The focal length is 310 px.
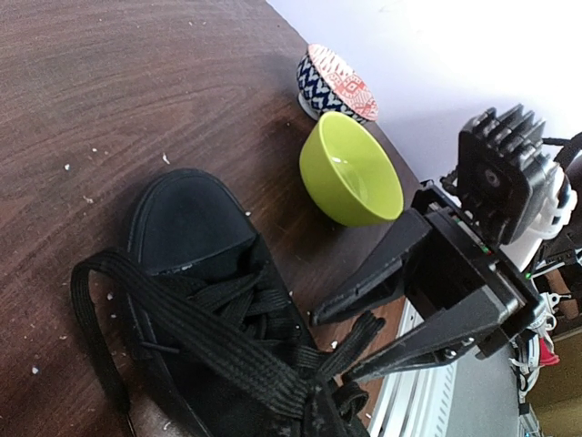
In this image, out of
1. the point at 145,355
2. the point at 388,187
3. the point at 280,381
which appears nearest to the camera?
the point at 280,381

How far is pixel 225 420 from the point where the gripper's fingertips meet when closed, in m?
0.049

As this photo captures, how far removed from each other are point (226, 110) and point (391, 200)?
0.176 metres

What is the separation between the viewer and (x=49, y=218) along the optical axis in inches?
4.81

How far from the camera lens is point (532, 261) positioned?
0.155 m

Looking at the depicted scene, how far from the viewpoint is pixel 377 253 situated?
0.152 metres

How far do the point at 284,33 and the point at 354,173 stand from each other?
286mm

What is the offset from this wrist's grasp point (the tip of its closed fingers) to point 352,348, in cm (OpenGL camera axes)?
(2.0, 0.6, -2.0)

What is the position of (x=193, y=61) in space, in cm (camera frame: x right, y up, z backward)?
(-9.9, 15.6, -24.7)

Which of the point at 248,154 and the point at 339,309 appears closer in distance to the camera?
the point at 339,309

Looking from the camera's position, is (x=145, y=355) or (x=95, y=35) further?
(x=95, y=35)

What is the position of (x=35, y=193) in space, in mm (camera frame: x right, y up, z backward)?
(-139, 18, -120)

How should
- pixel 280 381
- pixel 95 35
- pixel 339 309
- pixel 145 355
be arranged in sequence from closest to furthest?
1. pixel 280 381
2. pixel 145 355
3. pixel 339 309
4. pixel 95 35

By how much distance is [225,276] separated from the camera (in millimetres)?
135

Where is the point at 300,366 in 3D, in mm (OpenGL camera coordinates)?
(1, -56, -116)

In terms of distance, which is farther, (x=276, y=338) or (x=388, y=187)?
(x=388, y=187)

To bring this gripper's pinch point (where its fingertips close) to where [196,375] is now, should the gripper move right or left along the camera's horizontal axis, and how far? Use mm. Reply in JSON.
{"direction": "left", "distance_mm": 45}

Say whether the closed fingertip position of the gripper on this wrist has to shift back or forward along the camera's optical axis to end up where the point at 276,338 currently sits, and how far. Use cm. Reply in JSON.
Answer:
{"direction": "forward", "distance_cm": 3.4}

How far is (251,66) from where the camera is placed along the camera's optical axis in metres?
0.308

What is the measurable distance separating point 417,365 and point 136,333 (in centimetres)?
14.2

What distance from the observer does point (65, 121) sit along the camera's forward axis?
144mm

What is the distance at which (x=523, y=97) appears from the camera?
42.0 centimetres

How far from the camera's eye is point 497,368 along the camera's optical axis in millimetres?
448

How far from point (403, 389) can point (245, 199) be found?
0.729 feet

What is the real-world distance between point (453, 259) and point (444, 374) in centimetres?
24.4

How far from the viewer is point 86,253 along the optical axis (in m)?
0.131

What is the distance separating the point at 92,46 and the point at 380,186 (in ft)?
0.968
